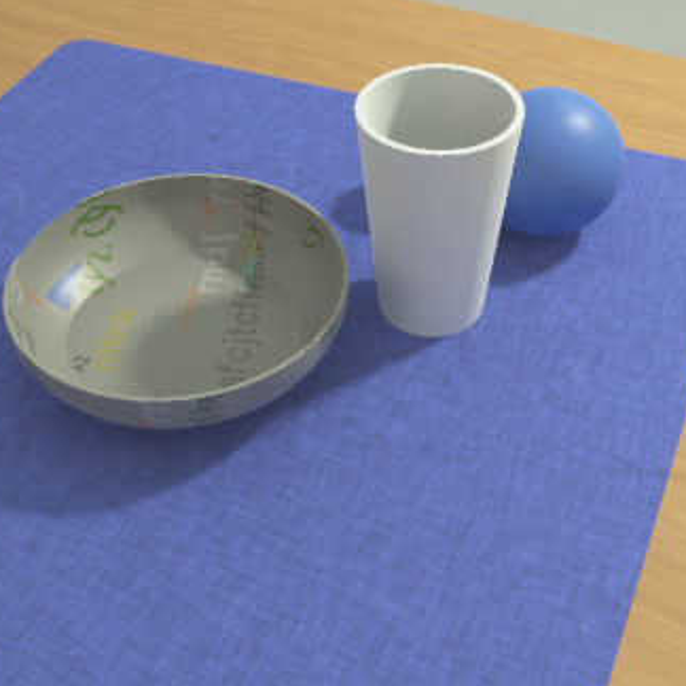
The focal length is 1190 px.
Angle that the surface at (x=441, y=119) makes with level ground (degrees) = 84
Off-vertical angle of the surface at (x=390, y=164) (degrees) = 6
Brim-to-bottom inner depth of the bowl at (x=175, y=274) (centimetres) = 3.2
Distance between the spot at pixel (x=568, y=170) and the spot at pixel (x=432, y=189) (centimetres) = 9.2
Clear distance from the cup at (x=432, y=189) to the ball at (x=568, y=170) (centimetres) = 1.9
